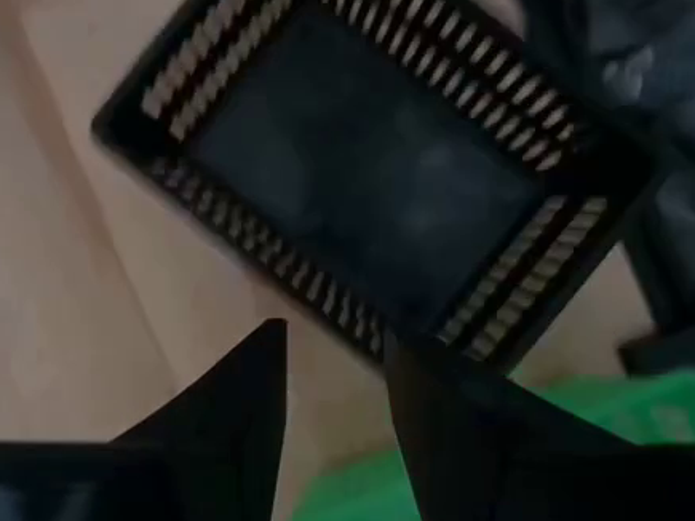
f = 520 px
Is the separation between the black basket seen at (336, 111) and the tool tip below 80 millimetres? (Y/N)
N
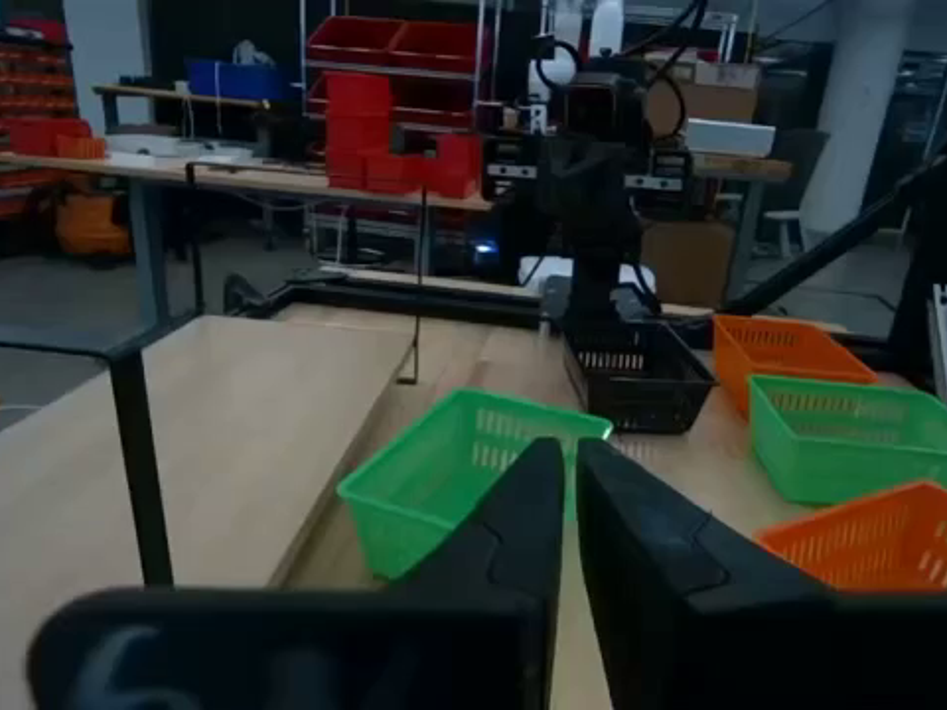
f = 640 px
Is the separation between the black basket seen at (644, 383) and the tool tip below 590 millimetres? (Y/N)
Y
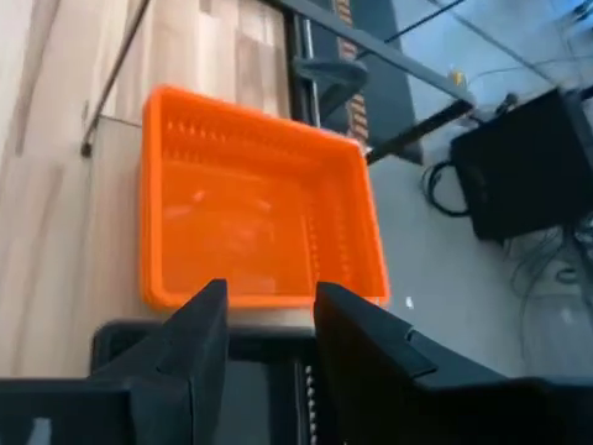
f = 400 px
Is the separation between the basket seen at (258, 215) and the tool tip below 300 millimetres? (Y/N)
Y
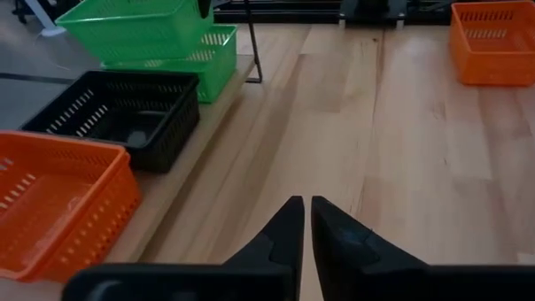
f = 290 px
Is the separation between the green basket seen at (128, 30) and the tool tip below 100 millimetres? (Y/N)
N
